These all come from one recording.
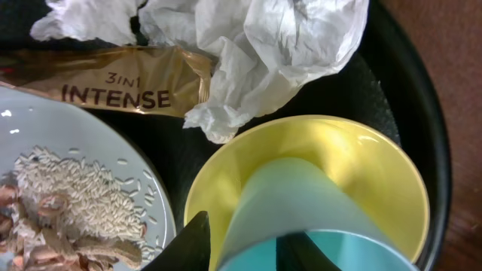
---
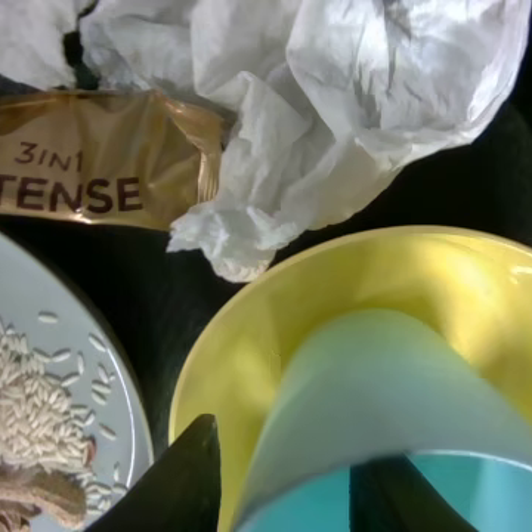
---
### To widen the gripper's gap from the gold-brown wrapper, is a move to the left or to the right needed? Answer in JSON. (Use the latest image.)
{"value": "right"}

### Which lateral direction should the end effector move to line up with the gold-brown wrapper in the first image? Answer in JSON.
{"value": "left"}

